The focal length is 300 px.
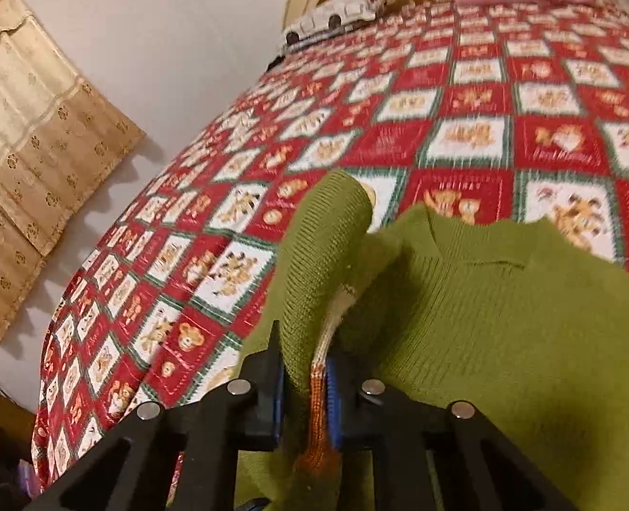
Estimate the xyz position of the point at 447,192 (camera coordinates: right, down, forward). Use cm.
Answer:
(10.5, -4.9, 21.4)

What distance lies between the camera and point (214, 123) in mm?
931

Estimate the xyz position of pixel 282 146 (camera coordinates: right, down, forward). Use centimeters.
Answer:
(-4.8, -16.7, 43.1)

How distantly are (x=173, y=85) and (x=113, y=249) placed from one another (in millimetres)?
1388

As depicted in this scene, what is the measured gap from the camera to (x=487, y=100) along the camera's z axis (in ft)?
0.857

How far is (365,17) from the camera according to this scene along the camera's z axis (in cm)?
85.6

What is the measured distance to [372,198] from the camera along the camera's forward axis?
0.253 metres

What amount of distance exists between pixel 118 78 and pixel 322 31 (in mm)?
1200

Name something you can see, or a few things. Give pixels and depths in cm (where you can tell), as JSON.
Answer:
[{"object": "beige curtain", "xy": [9, 138]}, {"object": "car-print pillow", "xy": [346, 18], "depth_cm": 90.3}, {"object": "red quilt", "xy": [467, 114], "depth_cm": 26.3}, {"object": "sweater", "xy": [514, 330], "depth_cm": 12.7}]

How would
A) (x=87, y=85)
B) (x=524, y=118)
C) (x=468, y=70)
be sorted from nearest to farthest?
(x=524, y=118)
(x=468, y=70)
(x=87, y=85)

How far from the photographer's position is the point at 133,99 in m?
1.321

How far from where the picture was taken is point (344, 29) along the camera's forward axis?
3.094 ft

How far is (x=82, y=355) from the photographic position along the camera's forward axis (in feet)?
1.236

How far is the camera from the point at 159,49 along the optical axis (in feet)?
4.354

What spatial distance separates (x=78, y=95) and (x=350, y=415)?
1.888 m

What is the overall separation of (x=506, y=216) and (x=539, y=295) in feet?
0.222

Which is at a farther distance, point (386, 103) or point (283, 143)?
point (283, 143)

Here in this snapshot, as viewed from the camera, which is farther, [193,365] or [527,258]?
[193,365]
